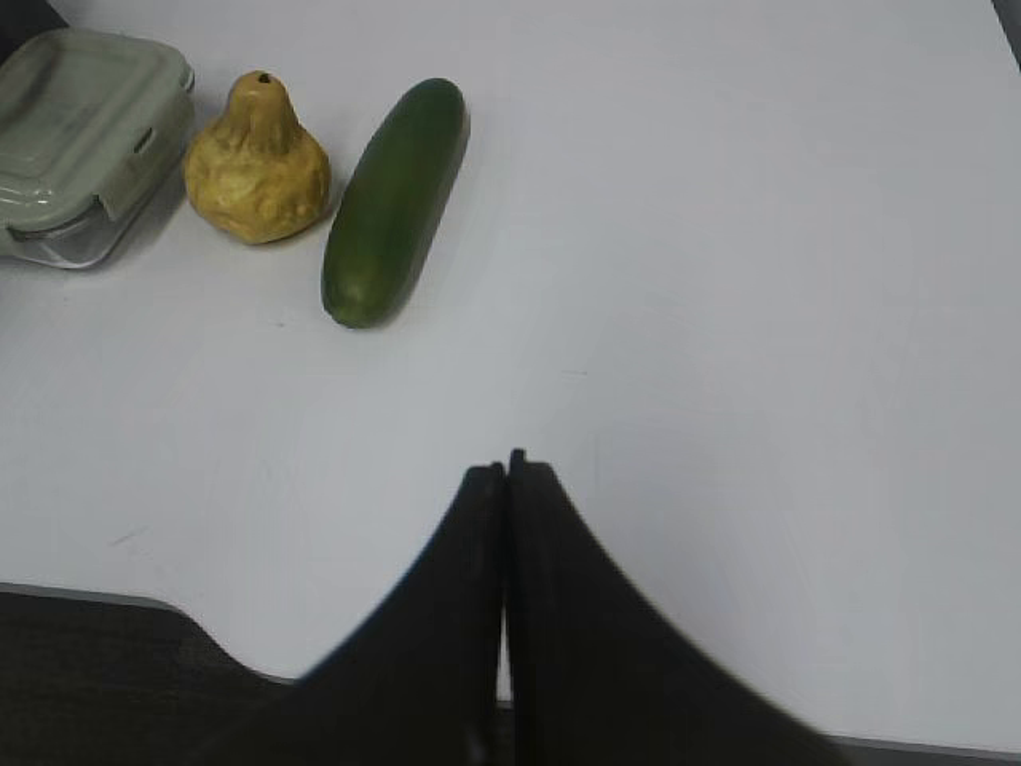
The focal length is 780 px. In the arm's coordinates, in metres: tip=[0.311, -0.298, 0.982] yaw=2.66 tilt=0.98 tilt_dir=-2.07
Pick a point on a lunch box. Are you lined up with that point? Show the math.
Lunch box: at (72, 136)
Where the gripper would land if it went straight down: (487, 717)
Error right in the image ≈ -0.209 m
Error up in the image ≈ 0.268 m
Image right, in the arm's axes = (cos(yaw), sin(yaw)) = (cos(2.66), sin(2.66)) = (-0.886, 0.463)
Image up, in the arm's axes = (-sin(yaw), cos(yaw)) = (-0.463, -0.886)
Move = error right · image right + error up · image up = -0.209 · (-0.886, 0.463) + 0.268 · (-0.463, -0.886) = (0.061, -0.334) m
Goal = tip + move = (0.311, -0.298) + (0.061, -0.334) = (0.372, -0.632) m
Distance to move = √(0.061² + (-0.334)²) = 0.340 m
Lined up (within 0.02 m)? 0.340 ≥ 0.02, so no
